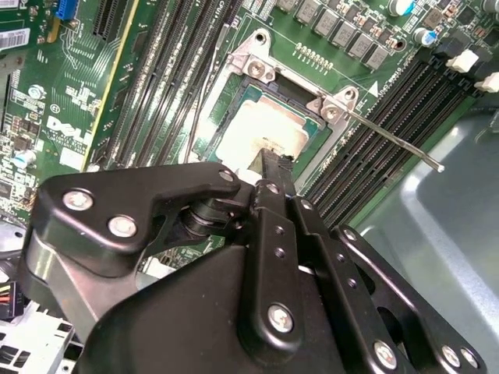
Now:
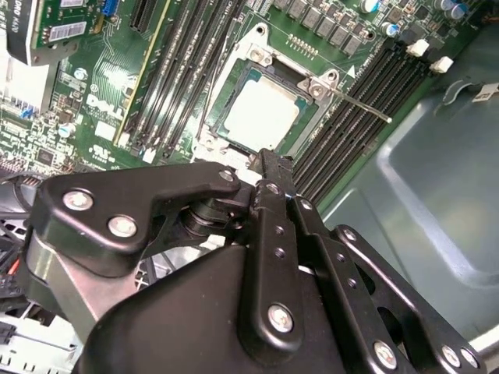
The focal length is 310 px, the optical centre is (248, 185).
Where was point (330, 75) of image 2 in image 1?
[348, 93]
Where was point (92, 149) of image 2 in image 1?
hidden
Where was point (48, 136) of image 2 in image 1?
[4, 165]
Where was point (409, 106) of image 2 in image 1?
[443, 130]
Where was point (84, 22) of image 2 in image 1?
[26, 30]
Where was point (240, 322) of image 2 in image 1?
on the gripper
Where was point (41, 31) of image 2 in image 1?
out of view
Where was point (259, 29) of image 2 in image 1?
[258, 36]
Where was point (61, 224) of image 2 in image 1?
on the gripper
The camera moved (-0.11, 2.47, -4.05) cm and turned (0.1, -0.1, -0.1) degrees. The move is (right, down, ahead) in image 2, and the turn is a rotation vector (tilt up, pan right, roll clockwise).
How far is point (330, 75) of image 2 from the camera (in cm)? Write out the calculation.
Same point in image 1: (348, 93)
Lens distortion: small
With the camera's turn undone = (348, 93) rotated by (-0.1, 0.1, 0.1) degrees = (349, 94)
Shift in x = 349 - 330 = 19 px
Pixels from centre = 349 - 248 = 101 px
Depth = (focal length * move right - pixels from centre * move ahead) / shift = (310 * (-0.11) - 101 * (-4.05)) / 19 = (-34.1 - (-409.05)) / 19 = 374.95 / 19 = 19.7 cm
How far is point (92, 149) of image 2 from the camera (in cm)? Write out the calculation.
Same point in image 1: hidden, so can't triangulate
Depth by eye ≈ 23.8 cm
